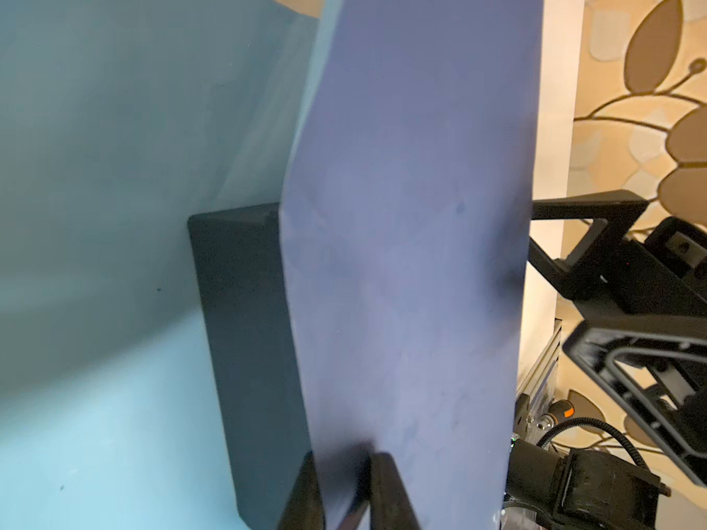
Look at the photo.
measured depth of the spot at (116, 430)	110 mm
camera depth of the spot at (140, 307)	112 mm
deeper of the spot at (184, 393) and the spot at (656, 497)	the spot at (656, 497)
camera-to-spot at (344, 448) distance	81 mm
the spot at (688, 42) observed depth	464 mm
the spot at (557, 517) depth (from camera)	355 mm
the spot at (116, 430) distance from the spot at (656, 497)	460 mm
Euclidean distance the spot at (557, 517) to the spot at (184, 393)	408 mm
